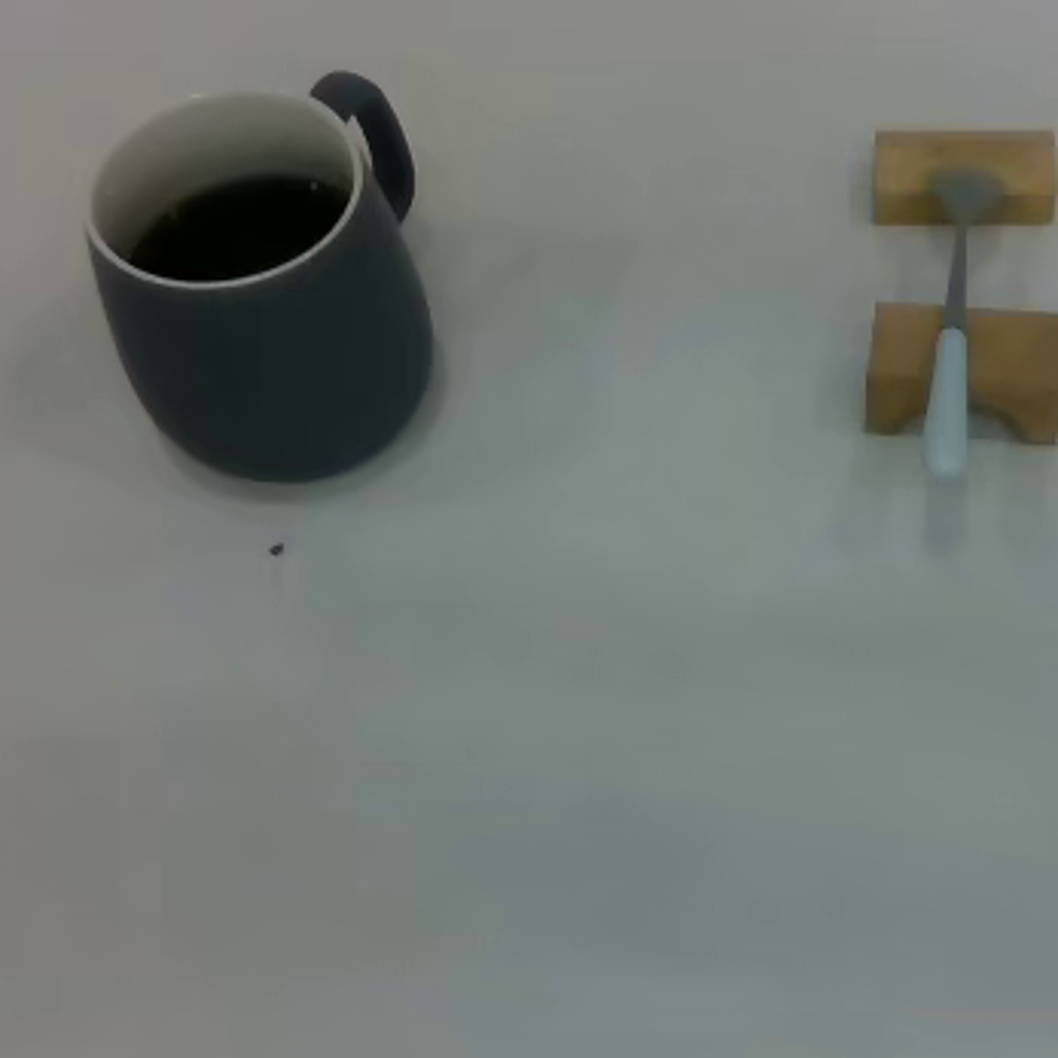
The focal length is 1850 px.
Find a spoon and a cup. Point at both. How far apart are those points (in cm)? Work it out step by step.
Spoon: at (952, 400), depth ≈ 56.9 cm
Cup: at (275, 339), depth ≈ 54.1 cm
Offset across the image ≈ 20.0 cm
Depth offset = 56.9 - 54.1 = 2.8 cm
Distance = √(offset across the image² + depth offset²) = √(20.0² + 2.8²) = 20.2 cm
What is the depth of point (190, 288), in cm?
52.2
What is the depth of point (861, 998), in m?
0.500
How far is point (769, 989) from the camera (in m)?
0.502
